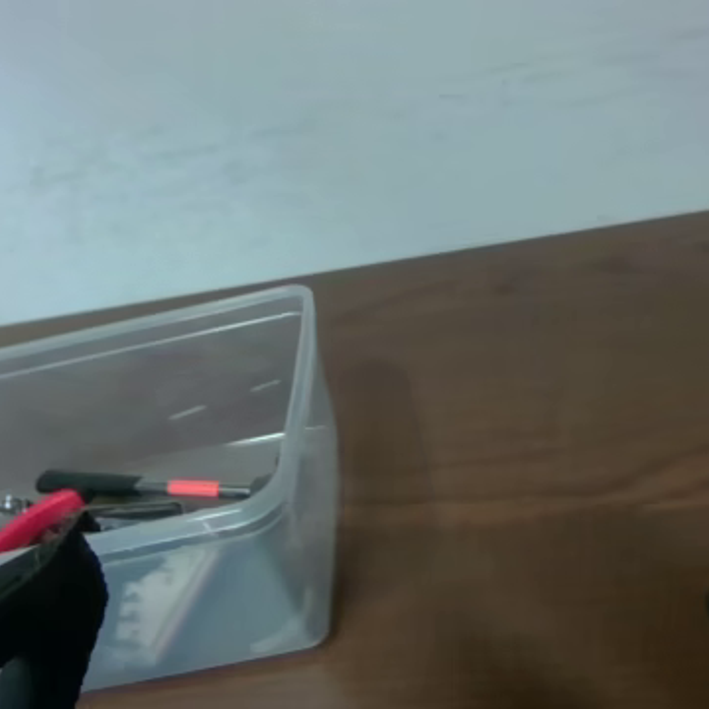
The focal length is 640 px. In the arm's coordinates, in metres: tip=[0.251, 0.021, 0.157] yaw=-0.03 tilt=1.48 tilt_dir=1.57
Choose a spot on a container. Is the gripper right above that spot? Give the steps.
Container: at (174, 394)
Where the gripper would land: below the image
Offset right in the image ≈ -0.171 m
Offset up in the image ≈ 0.260 m
Image right, in the arm's axes = (cos(yaw), sin(yaw)) = (cos(-0.03), sin(-0.03)) = (1.000, -0.030)
Image up, in the arm's axes = (-sin(yaw), cos(yaw)) = (0.030, 1.000)
Move = offset right × image right + offset up × image up = -0.171 × (1.000, -0.030) + 0.260 × (0.030, 1.000) = (-0.163, 0.265) m
Target = tip + move = (0.251, 0.021) + (-0.163, 0.265) = (0.088, 0.286) m
Length of the move = √((-0.163)² + 0.265²) = 0.311 m
Lined up (within 0.02 m)? 0.311 ≥ 0.02, so no
